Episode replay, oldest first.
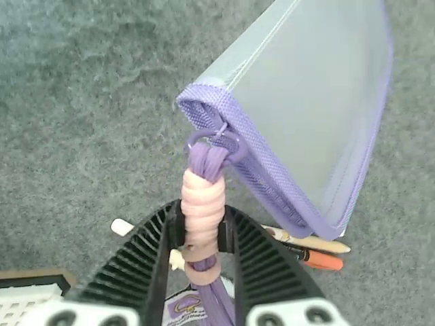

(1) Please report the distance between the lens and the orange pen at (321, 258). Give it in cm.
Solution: 28.8
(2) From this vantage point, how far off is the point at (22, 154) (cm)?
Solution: 23.2
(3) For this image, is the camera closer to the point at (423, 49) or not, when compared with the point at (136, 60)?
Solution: No
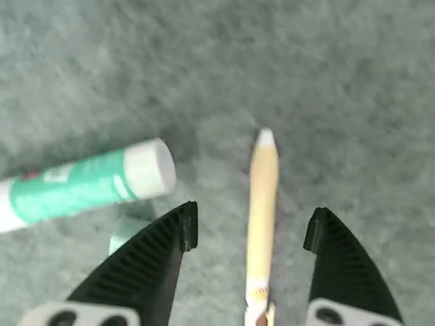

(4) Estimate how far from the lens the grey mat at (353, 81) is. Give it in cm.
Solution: 11.5
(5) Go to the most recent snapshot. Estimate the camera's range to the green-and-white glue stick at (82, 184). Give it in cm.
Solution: 12.3
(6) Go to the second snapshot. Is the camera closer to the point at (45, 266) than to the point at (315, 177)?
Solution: No
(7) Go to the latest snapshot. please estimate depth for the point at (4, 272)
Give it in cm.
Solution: 15.8
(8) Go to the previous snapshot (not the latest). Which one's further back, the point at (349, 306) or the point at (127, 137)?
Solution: point at (349, 306)
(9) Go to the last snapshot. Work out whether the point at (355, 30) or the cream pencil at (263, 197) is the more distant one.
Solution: cream pencil at (263, 197)
